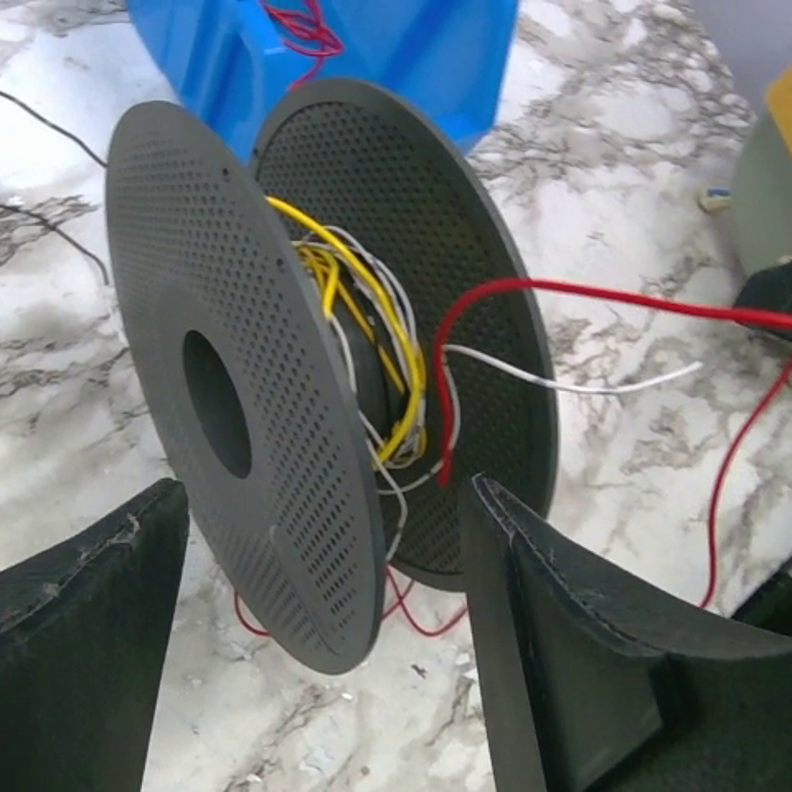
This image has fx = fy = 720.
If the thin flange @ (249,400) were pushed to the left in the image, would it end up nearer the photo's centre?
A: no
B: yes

A

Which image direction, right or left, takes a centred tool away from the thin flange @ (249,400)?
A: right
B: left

A

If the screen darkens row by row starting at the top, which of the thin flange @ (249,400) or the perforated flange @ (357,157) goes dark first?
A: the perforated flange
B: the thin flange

A

